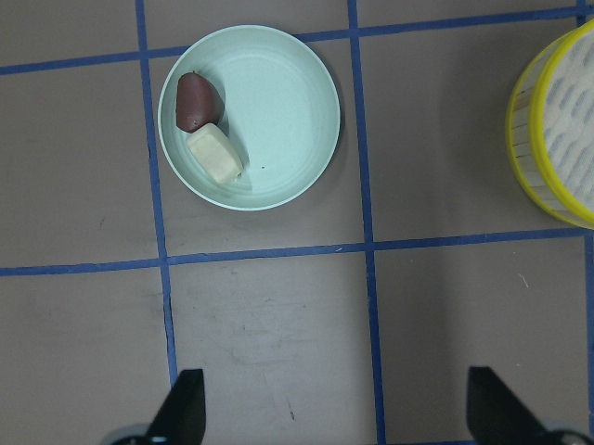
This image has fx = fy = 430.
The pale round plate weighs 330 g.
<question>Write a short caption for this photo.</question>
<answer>Plate and yellow-rimmed basket on a gridded surface</answer>
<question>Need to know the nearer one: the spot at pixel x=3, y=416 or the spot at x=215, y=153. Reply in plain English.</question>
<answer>Out of the spot at pixel x=3, y=416 and the spot at x=215, y=153, closest to the camera is the spot at x=215, y=153.</answer>
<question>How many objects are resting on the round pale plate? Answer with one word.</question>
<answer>Two</answer>
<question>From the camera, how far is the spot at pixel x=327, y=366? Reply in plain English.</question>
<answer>Along the camera's viewing axis, the spot at pixel x=327, y=366 is 19.8 inches out.</answer>
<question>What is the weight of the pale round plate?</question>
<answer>330 g</answer>
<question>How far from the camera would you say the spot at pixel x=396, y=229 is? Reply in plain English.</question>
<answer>The camera is separated from the spot at pixel x=396, y=229 by 19.2 inches.</answer>
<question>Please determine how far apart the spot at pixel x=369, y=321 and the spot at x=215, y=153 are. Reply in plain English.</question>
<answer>The segment joining the spot at pixel x=369, y=321 and the spot at x=215, y=153 has a length of 10.1 inches.</answer>
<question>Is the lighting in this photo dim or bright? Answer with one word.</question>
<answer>Dim</answer>
